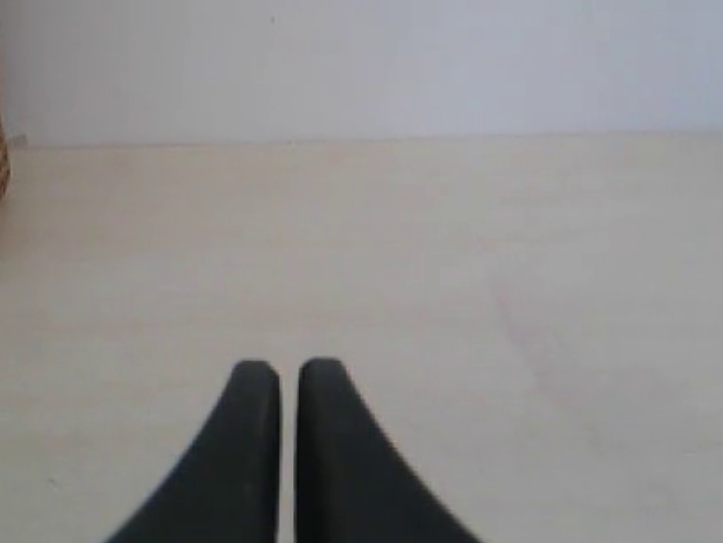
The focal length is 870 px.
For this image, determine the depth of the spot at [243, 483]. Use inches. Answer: Roughly 3.3 in
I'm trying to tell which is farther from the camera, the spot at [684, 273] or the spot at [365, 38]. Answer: The spot at [365, 38]
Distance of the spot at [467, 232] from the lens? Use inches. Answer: Roughly 23.6 in
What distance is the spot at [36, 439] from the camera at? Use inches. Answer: Roughly 16.5 in
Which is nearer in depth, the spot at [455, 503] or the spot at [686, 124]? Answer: The spot at [455, 503]
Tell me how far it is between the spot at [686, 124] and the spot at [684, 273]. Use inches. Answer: Roughly 9.6 in
